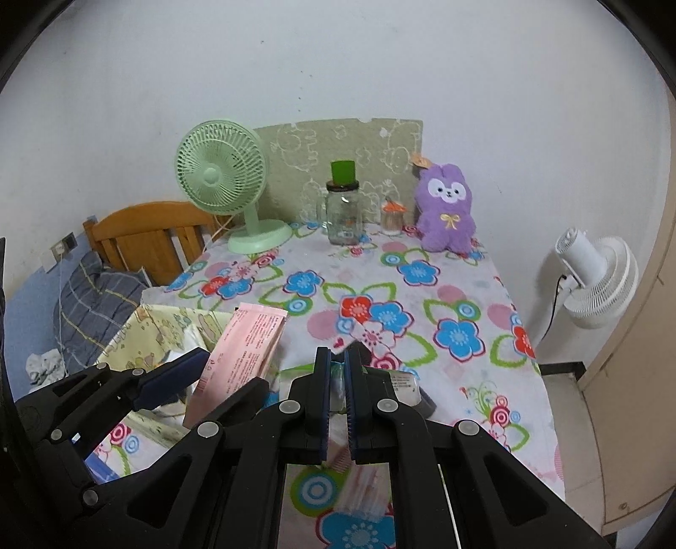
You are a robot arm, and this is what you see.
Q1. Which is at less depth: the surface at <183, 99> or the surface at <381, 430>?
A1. Looks like the surface at <381, 430>.

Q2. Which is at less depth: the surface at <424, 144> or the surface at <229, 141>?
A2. Looks like the surface at <229, 141>.

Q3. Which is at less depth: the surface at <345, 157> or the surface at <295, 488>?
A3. Looks like the surface at <295, 488>.

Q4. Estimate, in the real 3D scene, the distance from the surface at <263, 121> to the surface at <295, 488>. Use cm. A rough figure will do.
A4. 75 centimetres

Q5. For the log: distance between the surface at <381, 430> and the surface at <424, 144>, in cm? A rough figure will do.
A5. ~65 centimetres

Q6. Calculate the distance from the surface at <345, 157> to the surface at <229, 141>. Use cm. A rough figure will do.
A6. Roughly 30 centimetres.

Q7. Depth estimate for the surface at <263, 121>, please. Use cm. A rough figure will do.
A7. It's roughly 56 centimetres from the lens.

